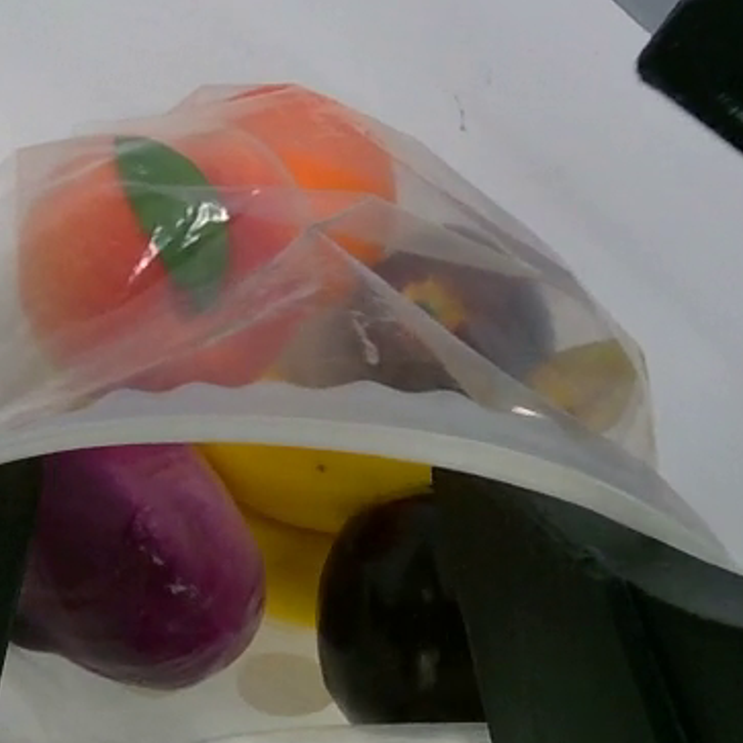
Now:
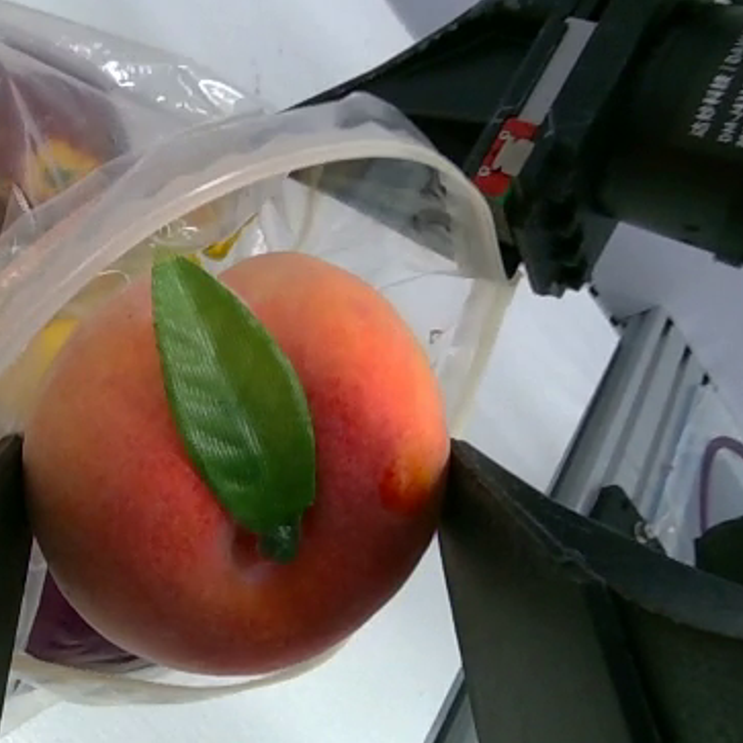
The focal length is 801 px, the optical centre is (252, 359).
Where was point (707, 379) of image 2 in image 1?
out of view
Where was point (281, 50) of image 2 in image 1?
[488, 79]
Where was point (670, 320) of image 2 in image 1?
out of view
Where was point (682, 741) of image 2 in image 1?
on the gripper
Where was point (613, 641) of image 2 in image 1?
on the gripper
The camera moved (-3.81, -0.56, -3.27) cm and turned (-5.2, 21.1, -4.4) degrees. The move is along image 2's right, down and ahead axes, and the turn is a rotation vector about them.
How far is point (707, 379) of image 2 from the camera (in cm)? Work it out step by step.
Match in image 1: out of view, so can't triangulate
Depth ≈ 66.6 cm
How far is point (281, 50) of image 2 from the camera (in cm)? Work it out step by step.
Match in image 1: (488, 79)
Lens distortion: small
With the camera's turn undone = (488, 79) rotated by (5.2, -21.1, 4.4) degrees = (213, 16)
Disparity in x = 213 - 281 = -68 px
Pixels from centre = 213 - 252 = -39 px
Depth = (focal length × move right - pixels from centre × move ahead) / disparity = (801 × (-3.81) - (-39) × (-3.27)) / (-68) = (-3051.81 - 127.53) / (-68) = -3179.34 / (-68) = 46.8 cm
